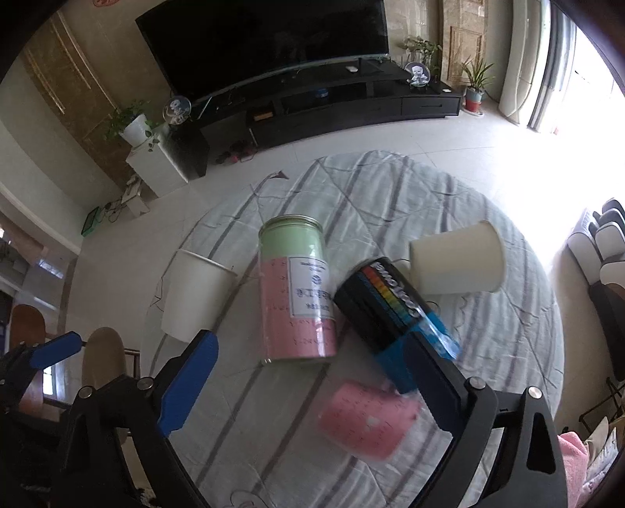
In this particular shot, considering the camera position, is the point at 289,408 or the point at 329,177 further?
the point at 329,177

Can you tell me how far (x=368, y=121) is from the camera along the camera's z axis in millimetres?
1390

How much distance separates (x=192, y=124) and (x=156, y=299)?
1389mm

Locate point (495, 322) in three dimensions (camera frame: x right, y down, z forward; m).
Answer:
(0.202, 0.058, 0.196)

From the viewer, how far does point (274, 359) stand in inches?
6.93

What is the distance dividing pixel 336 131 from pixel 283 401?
1.641 meters

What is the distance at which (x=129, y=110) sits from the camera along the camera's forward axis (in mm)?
951

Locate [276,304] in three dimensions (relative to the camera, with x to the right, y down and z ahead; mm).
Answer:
(-25, 29, 191)

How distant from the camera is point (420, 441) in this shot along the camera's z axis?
0.168 m

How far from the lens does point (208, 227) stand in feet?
1.051

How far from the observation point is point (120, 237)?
1.491 meters

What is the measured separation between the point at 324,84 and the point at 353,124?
369 mm

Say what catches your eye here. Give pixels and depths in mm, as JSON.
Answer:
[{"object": "pink cup", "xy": [369, 418], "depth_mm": 146}, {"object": "white paper cup", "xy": [459, 262], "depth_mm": 191}]

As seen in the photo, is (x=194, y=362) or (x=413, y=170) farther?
(x=413, y=170)

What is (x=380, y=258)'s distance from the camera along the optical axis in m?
0.198

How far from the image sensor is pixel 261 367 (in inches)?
9.05

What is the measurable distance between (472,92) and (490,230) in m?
2.179

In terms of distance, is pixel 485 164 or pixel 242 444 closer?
pixel 242 444
